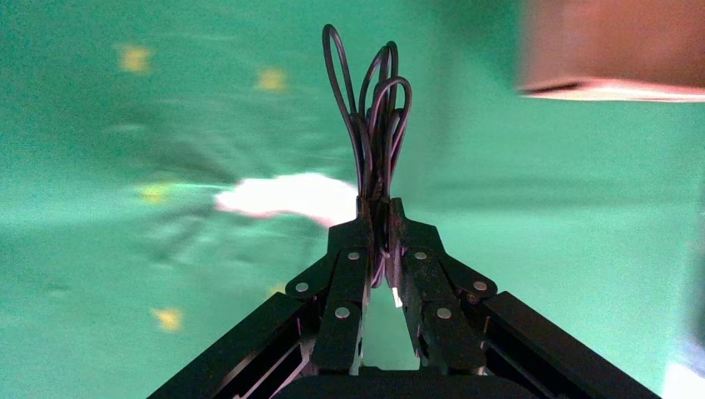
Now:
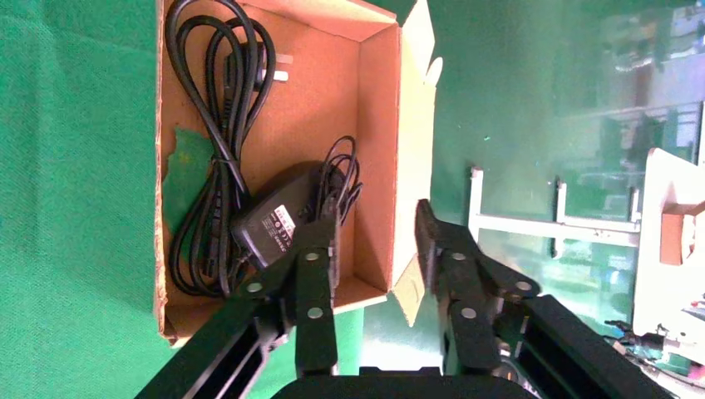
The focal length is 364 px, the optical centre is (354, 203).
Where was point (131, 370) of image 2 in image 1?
[487, 140]
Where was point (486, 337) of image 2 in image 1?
on the gripper
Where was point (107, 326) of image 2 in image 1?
[471, 86]
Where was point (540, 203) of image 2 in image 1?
out of view
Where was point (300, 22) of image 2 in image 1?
out of view
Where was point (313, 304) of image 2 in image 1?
on the gripper
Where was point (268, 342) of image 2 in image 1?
on the gripper
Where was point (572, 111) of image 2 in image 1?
out of view
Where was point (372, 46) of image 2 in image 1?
out of view
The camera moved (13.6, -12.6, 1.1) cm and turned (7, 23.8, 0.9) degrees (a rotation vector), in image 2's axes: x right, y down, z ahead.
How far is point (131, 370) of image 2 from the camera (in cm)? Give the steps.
Match in image 1: (487, 140)
Lens distortion: small
Corrected for the turn = (487, 140) rotated by (-7, -23.8, -0.9) degrees = (329, 187)
Disparity in x = 329 − 131 = 198 px
Pixels from centre = 329 − 354 = -25 px
Depth = (focal length × move right − pixels from centre × move ahead) / disparity = (364 × 13.6 − (-25) × 1.1) / 198 = (4950.4 − (-27.5)) / 198 = 4977.9 / 198 = 25.1 cm
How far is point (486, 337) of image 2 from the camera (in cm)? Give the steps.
Match in image 1: it moves with the camera, so can't triangulate
Depth by eye ≈ 8.3 cm
